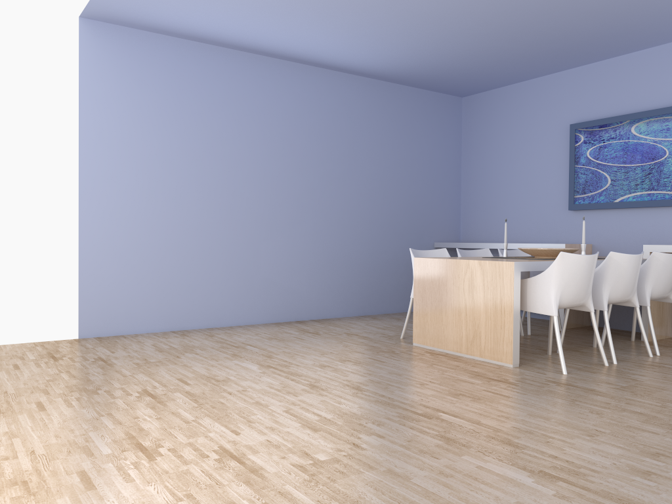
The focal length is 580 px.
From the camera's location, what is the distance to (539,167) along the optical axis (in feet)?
21.3

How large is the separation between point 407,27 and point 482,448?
3810 millimetres

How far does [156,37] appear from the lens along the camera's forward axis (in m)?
5.23

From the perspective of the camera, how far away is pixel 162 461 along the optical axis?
7.30 ft

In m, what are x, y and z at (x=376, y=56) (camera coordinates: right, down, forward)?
(0.40, -1.96, 5.81)

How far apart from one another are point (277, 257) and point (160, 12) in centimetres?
250

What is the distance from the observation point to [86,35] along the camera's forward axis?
16.1 feet

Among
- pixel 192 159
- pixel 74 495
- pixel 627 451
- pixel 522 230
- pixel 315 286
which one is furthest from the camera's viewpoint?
pixel 522 230

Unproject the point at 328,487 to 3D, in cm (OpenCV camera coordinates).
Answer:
(-3, 81, 200)

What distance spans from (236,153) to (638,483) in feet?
14.9

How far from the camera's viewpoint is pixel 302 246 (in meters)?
6.15

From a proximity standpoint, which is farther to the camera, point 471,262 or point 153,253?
point 153,253

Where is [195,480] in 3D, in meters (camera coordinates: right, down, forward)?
(-0.49, 0.80, 2.05)

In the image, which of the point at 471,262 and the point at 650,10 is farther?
the point at 650,10

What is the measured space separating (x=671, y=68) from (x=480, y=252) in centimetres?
240

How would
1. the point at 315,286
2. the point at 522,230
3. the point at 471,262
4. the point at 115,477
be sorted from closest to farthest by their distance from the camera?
the point at 115,477, the point at 471,262, the point at 315,286, the point at 522,230

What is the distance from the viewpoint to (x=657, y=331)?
515cm

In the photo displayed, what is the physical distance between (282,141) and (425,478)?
14.6ft

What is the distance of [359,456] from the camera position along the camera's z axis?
229cm

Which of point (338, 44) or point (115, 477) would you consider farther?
point (338, 44)

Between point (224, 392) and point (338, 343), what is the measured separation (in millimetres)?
1710

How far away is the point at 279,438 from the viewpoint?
8.16 ft

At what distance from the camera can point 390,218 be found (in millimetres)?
6818
